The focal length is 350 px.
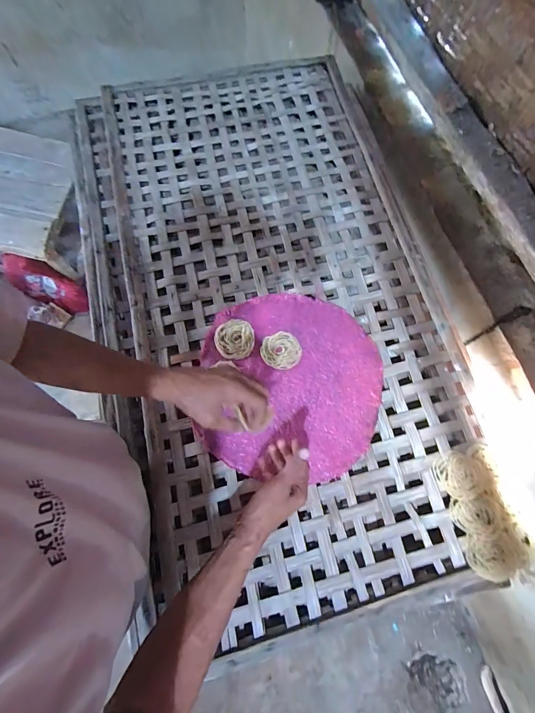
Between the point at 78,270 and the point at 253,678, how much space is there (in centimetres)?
161.4

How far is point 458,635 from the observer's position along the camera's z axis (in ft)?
3.871

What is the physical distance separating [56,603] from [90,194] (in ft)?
2.565

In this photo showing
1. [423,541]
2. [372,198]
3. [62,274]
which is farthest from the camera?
[62,274]

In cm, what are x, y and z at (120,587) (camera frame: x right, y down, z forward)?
(-13.7, 21.5, 32.3)

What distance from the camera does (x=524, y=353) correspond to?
0.714m

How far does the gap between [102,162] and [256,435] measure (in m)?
0.692

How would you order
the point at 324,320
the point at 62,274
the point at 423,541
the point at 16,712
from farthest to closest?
the point at 62,274 > the point at 324,320 > the point at 423,541 > the point at 16,712

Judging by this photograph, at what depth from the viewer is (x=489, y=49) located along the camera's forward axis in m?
0.695

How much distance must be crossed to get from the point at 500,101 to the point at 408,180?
22.8 cm

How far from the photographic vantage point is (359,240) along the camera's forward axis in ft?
2.398

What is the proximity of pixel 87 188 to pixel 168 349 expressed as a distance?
1.431 ft

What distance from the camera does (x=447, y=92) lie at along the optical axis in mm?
770

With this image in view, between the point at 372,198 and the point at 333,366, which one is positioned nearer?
the point at 333,366

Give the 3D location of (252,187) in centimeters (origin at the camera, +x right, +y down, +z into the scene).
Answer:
(-3.4, -37.6, 77.2)

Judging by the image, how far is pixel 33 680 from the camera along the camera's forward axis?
0.202 metres

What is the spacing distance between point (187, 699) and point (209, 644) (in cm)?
4.6

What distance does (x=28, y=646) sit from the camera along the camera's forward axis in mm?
204

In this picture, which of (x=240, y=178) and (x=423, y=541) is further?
(x=240, y=178)

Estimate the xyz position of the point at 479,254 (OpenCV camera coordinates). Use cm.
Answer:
(47.2, -22.8, 77.1)

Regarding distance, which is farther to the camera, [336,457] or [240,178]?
[240,178]

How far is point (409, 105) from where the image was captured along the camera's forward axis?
88.1 cm

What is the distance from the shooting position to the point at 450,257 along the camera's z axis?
766mm
